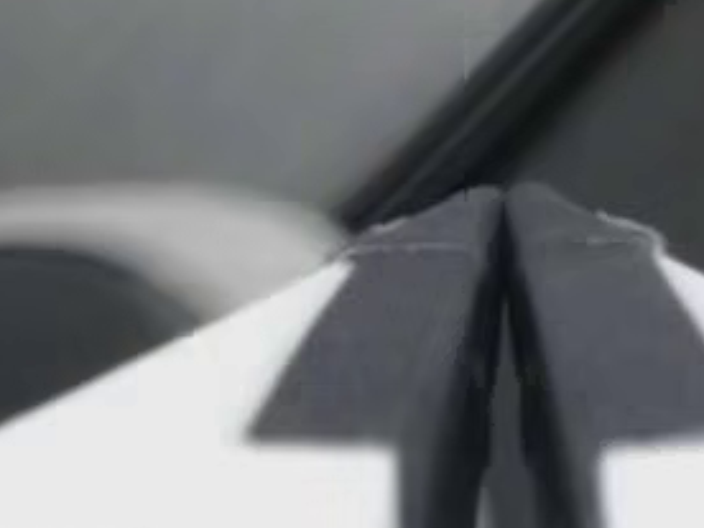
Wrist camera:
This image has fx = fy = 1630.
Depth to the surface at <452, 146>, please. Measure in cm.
~62.2 centimetres.
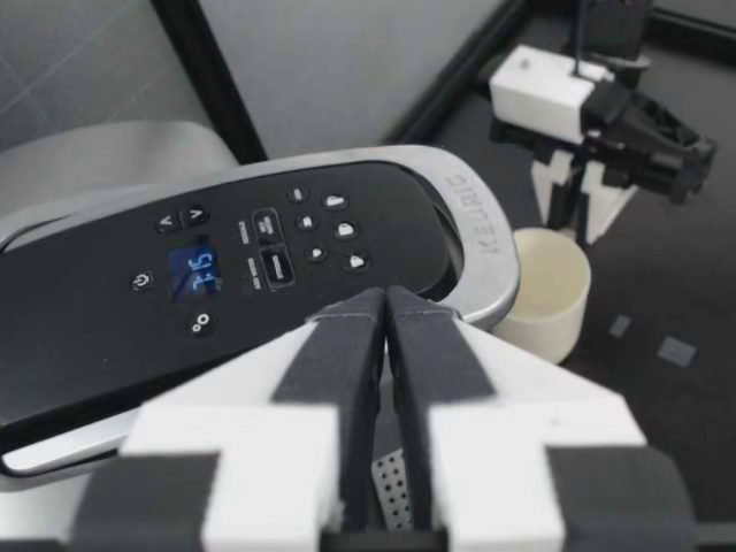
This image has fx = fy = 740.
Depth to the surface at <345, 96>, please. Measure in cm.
~60.9 centimetres.
